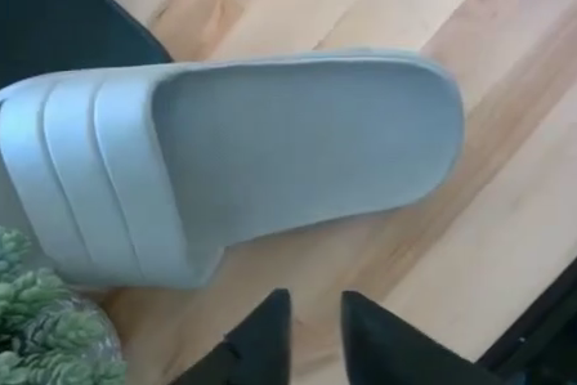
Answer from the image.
Question: If the camera turned toward the black slide at (x=4, y=39) and badly overshot, from which edge of the view would the black slide at (x=4, y=39) leave, right or left?
Answer: right

Question: If the robot exchanged the positions of the black slide at (x=4, y=39) and the grey-white slide at (x=161, y=161), would the black slide at (x=4, y=39) appear on the right or left of the grey-white slide at (x=161, y=161)?
Answer: right

Question: Would tapping the grey-white slide at (x=161, y=161) from the right move it closer to the middle of the image?
Answer: no

